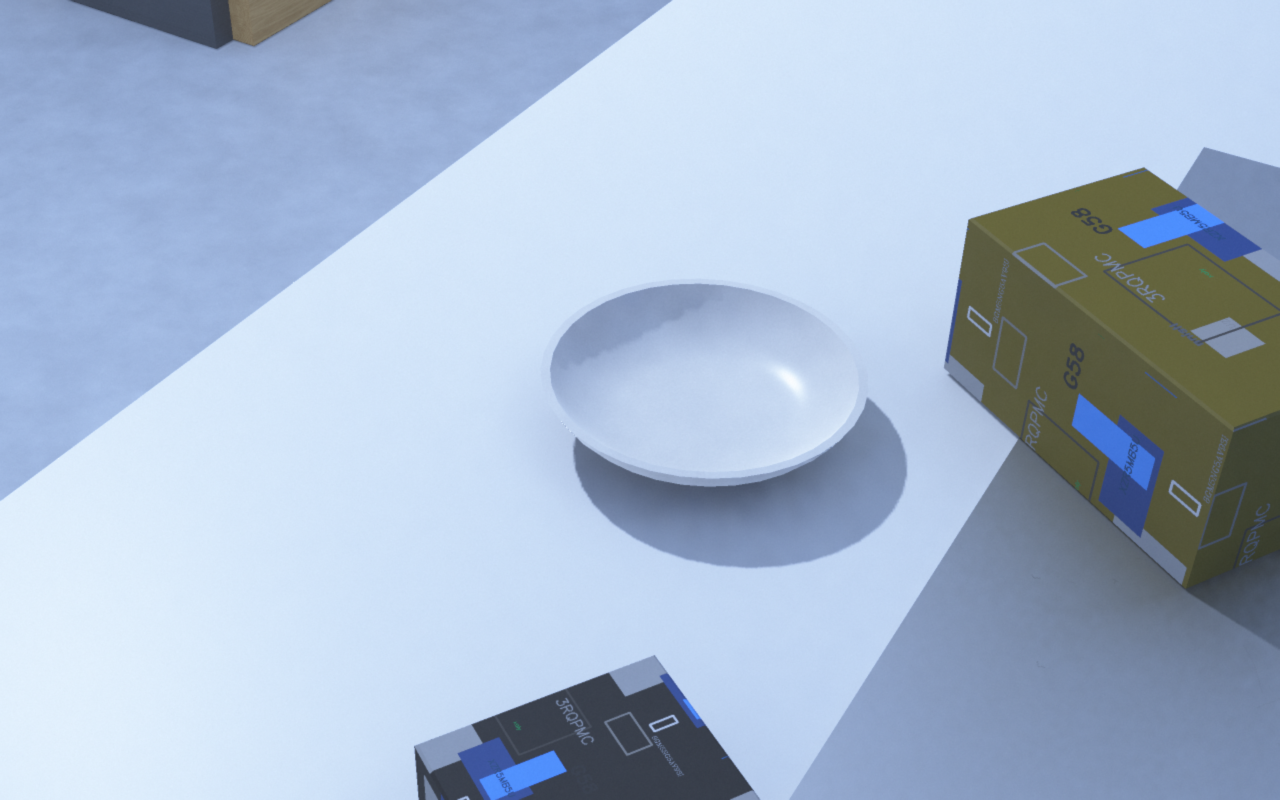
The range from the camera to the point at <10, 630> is 50 cm.
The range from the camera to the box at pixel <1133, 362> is 51 cm.
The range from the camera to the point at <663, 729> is 43 cm.
